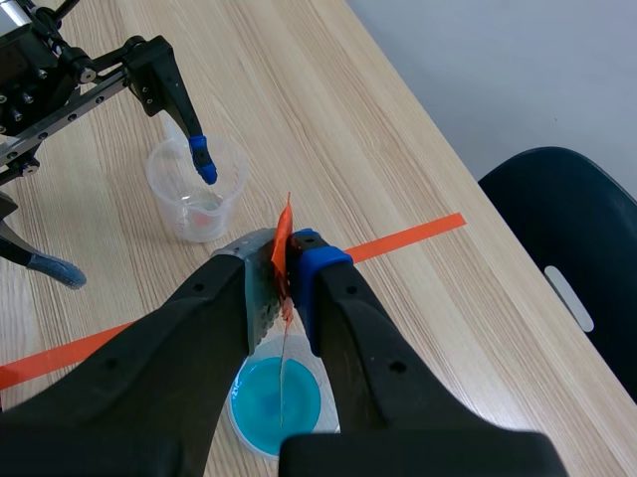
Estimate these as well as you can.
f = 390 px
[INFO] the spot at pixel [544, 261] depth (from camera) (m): 0.618
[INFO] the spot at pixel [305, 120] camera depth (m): 0.559
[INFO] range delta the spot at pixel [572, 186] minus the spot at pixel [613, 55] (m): -0.270
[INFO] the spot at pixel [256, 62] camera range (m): 0.593
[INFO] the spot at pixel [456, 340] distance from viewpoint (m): 0.452
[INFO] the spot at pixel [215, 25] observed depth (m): 0.610
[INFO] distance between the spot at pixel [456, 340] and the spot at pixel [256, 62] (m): 0.487
